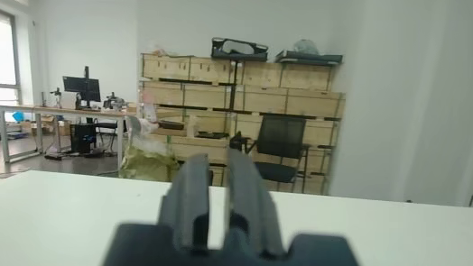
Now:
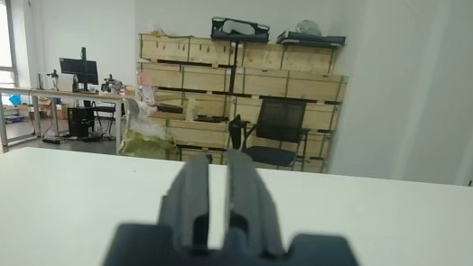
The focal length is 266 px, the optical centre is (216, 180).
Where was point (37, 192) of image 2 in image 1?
[40, 219]
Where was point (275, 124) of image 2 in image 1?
[276, 140]
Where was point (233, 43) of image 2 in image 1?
[233, 62]
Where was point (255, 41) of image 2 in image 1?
[254, 60]
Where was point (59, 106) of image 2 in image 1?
[61, 123]
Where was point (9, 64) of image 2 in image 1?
[13, 82]
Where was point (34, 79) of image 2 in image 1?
[38, 97]
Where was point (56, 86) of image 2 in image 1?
[59, 103]
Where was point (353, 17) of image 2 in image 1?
[349, 36]
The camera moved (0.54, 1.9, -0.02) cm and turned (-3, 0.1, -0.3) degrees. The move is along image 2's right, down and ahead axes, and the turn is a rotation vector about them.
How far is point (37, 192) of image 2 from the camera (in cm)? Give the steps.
In image 1: (40, 219)
Lens distortion: small
Corrected for the turn = (40, 219) rotated by (3, -0.1, 0.3) degrees = (40, 204)
Parallax in y = 204 - 192 = 12 px
Pixels from centre = 204 - 180 = 24 px
Depth = (focal length · move down - pixels from centre · move ahead) / parallax = (266 · 1.9 - 24 · (-0.02)) / 12 = (505.4 - (-0.48)) / 12 = 505.88 / 12 = 42.2 cm
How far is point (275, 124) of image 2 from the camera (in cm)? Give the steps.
In image 1: (276, 140)
Lens distortion: small
Corrected for the turn = (276, 140) rotated by (3, -0.1, 0.3) degrees = (276, 126)
Parallax in y = 126 - 124 = 2 px, too small to triangulate
Depth ≈ 243.0 cm
